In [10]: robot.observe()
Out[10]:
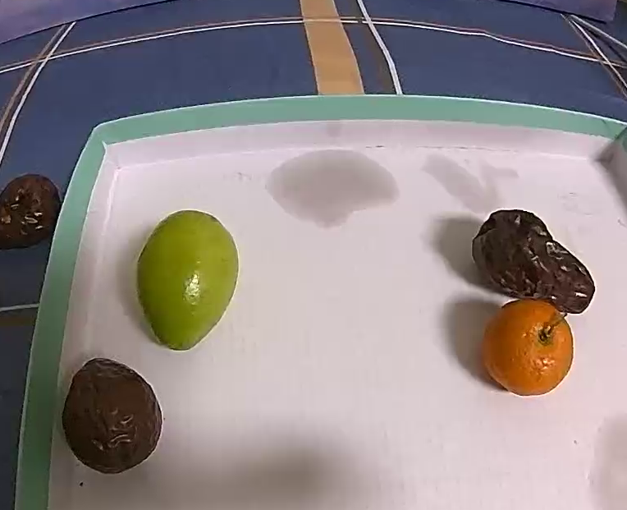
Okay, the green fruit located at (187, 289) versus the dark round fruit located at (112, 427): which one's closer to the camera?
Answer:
the dark round fruit
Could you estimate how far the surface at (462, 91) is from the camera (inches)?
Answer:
11.2 in
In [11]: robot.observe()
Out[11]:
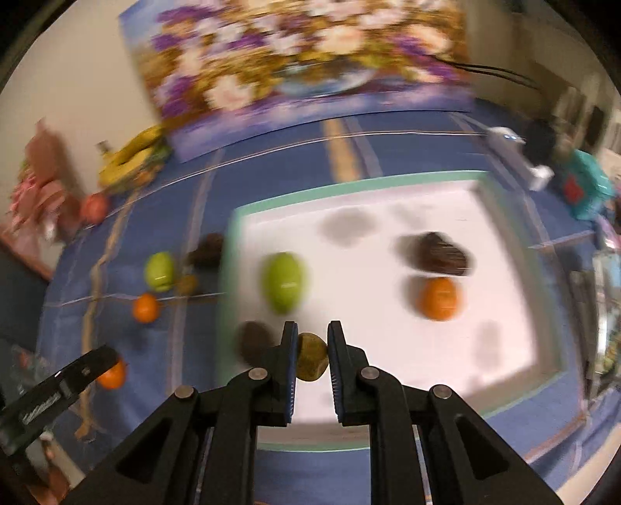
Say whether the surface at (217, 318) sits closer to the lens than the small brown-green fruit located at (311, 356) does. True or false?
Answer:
false
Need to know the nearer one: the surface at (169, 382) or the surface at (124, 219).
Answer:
the surface at (169, 382)
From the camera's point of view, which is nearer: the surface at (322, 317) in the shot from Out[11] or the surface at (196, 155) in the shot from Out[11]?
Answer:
the surface at (322, 317) in the shot from Out[11]
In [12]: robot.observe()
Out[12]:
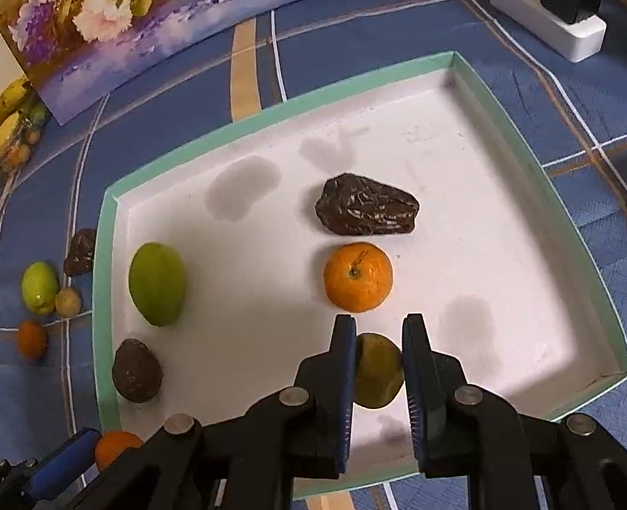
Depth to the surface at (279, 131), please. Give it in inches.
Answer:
10.0 in
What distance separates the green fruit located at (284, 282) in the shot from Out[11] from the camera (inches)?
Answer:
7.4 in
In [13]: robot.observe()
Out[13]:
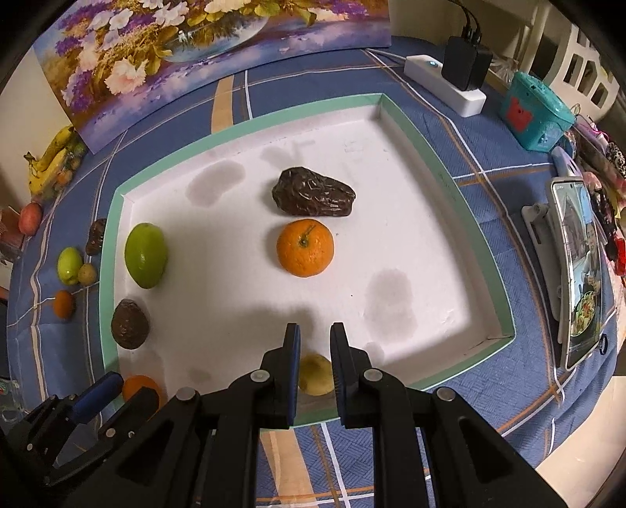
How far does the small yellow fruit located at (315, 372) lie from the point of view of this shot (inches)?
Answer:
4.8 in
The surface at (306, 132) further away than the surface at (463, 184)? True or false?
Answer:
true
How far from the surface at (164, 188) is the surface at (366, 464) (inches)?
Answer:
11.6 in
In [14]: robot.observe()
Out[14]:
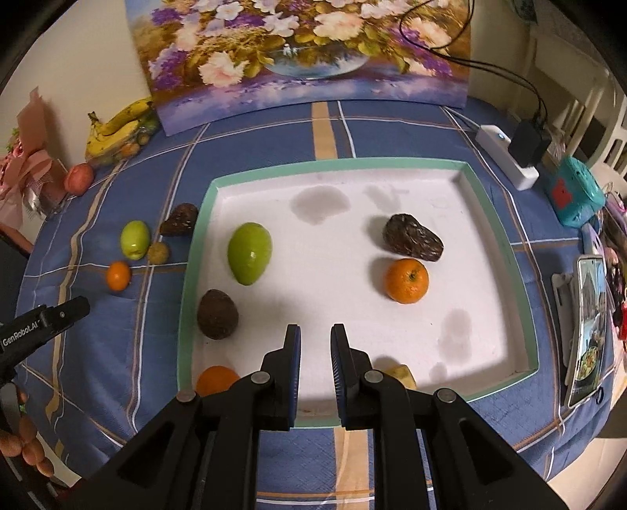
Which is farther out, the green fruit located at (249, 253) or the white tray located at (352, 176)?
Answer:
the white tray
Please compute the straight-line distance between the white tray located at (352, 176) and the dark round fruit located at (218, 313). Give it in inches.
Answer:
7.4 in
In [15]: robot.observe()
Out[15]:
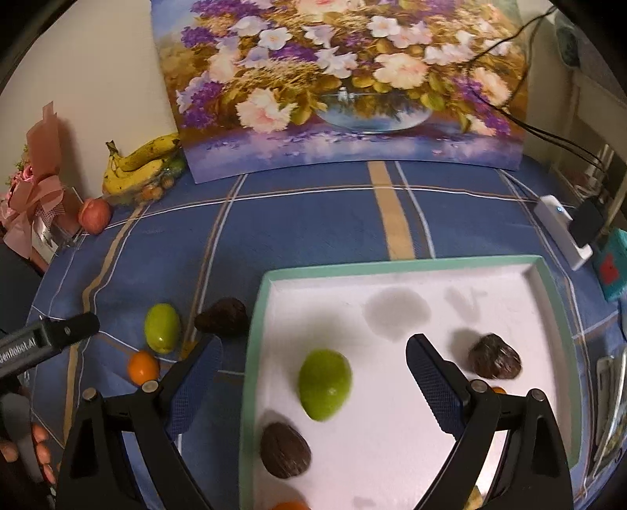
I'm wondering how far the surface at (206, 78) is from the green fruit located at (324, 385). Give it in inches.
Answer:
15.6 in
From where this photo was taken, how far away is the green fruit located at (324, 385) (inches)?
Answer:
5.6 in
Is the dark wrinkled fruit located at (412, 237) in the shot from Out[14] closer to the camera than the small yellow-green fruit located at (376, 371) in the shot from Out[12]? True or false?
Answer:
false
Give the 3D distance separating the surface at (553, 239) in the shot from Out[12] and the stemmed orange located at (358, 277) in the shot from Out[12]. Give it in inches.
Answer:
4.3 in
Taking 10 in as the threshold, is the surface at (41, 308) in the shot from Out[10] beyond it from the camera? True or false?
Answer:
false
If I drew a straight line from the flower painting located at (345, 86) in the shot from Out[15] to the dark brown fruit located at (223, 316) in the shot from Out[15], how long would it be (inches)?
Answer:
12.4 in
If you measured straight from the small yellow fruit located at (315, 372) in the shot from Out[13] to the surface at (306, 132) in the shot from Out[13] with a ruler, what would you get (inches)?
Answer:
7.9 in
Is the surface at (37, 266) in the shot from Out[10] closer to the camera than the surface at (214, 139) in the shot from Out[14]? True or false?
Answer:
true
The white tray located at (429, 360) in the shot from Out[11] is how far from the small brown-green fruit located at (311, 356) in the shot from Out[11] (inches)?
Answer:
4.4 in
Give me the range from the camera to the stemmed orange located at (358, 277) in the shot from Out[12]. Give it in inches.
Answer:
6.9 in
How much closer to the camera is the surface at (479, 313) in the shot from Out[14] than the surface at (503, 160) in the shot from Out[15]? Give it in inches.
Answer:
4.3 in
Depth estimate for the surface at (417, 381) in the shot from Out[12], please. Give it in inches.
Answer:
3.3 in
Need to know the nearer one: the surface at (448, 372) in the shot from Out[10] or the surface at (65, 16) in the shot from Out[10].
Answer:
the surface at (448, 372) in the shot from Out[10]
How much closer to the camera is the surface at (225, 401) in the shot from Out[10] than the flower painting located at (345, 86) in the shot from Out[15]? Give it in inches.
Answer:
3.0 in
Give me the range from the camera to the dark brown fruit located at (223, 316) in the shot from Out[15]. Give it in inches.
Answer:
7.5 in
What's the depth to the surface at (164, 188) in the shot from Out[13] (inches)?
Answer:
8.0 in
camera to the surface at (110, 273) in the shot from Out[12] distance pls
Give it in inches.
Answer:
9.8 in
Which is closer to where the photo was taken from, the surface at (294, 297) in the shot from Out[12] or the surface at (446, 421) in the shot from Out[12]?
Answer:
the surface at (446, 421) in the shot from Out[12]
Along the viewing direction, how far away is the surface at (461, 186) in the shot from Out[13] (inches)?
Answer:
6.6 in
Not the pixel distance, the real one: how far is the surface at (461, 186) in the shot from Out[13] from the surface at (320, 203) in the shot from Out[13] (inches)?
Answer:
5.0 in
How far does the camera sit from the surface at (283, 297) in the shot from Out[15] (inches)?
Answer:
8.5 in
